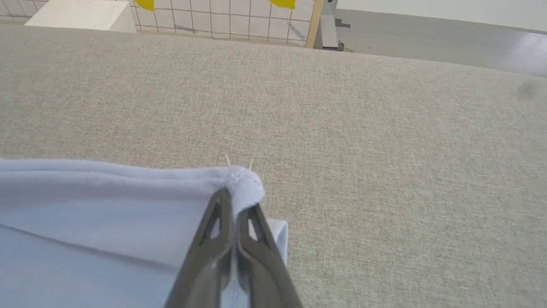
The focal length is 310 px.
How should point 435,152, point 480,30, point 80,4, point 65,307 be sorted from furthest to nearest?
point 480,30 > point 80,4 > point 435,152 > point 65,307

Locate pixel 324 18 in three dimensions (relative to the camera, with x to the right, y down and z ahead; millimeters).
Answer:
(123, -338, 826)

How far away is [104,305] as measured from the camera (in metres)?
0.13

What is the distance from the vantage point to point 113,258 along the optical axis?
147 mm

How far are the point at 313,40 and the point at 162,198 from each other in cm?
75.4

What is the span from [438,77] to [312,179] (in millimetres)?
176

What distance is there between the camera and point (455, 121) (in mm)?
256

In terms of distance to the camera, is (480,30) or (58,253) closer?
(58,253)

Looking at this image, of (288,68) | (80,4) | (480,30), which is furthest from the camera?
(480,30)

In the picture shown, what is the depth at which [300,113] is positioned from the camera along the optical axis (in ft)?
0.80

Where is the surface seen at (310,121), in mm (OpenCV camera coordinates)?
(26, -23, 238)

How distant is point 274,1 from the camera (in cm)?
74.7

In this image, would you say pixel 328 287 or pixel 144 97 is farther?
pixel 144 97

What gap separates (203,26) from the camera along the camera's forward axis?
80.3cm

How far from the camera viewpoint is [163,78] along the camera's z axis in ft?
0.83

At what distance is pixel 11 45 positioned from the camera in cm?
27.2

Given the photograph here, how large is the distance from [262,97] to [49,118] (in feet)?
0.53

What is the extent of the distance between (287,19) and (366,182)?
2.185ft

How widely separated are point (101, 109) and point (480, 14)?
1.02 metres

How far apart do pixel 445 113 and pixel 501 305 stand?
5.66 inches

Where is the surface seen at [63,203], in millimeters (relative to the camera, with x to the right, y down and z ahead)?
(-107, 25, 145)

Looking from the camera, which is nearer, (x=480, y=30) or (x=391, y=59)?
(x=391, y=59)

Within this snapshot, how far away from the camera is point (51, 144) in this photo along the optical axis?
7.67 inches
